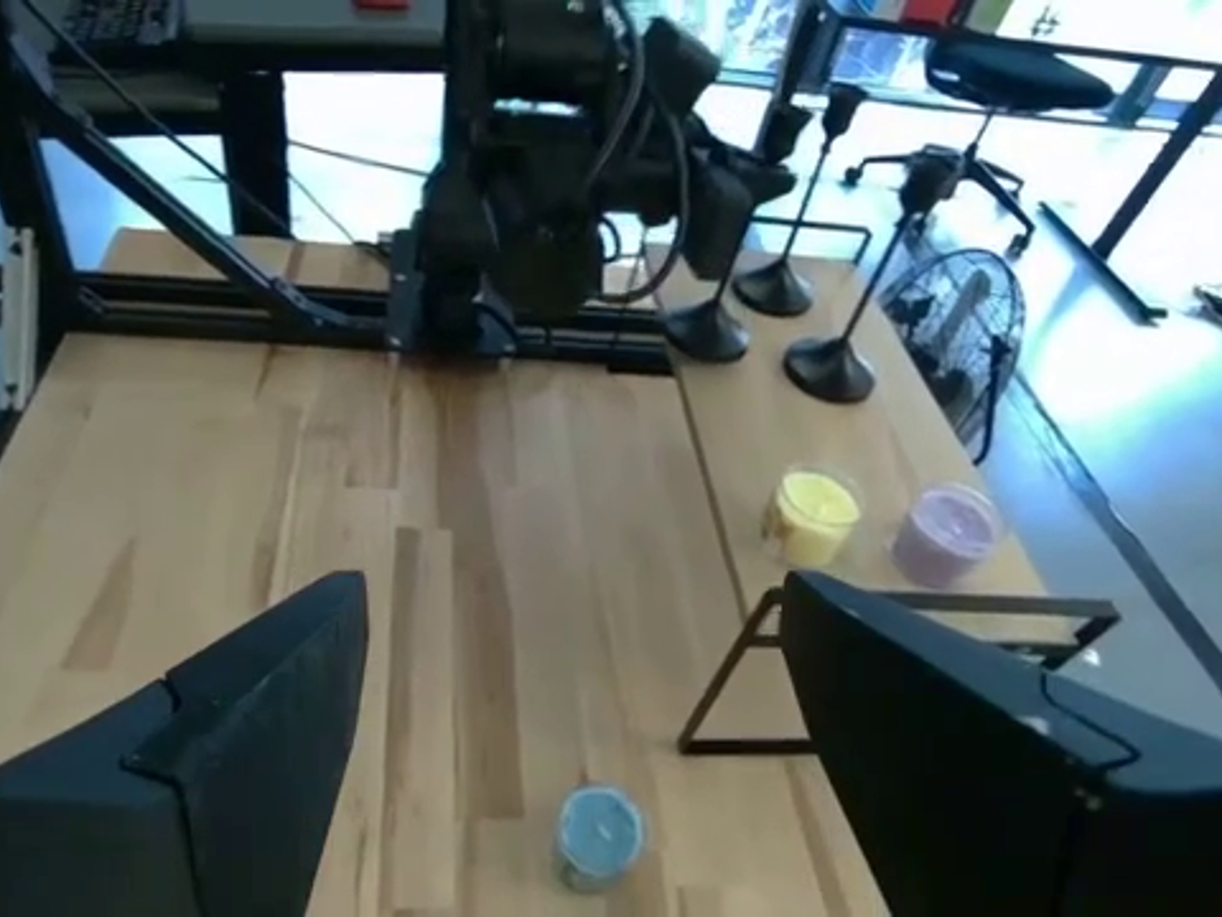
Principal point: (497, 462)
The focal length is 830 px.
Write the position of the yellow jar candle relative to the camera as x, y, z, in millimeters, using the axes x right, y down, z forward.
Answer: (172, 35, 472)
